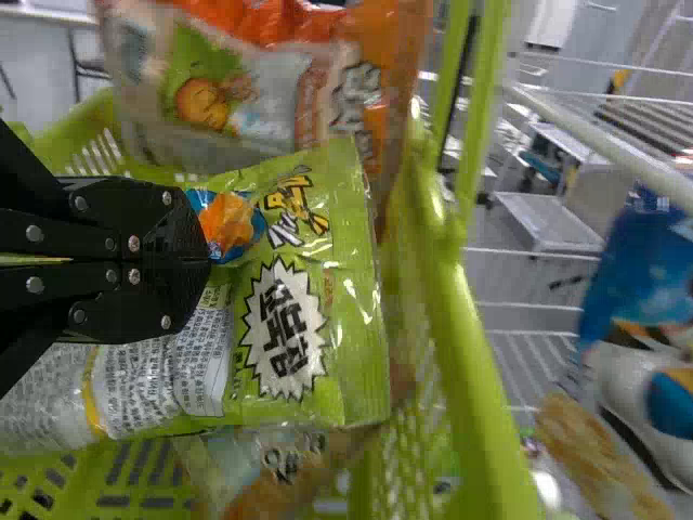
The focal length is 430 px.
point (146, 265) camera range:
13.6 centimeters
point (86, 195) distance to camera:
11.3 centimeters
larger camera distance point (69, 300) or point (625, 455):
point (625, 455)
